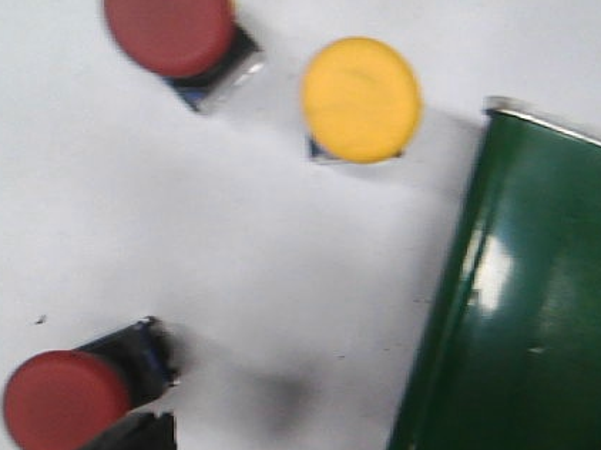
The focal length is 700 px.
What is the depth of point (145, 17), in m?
0.209
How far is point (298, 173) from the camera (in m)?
0.292
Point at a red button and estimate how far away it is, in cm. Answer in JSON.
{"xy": [66, 396], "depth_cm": 22.1}
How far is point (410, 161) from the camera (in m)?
0.295
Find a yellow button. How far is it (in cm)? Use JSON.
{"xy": [359, 87], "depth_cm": 21.7}
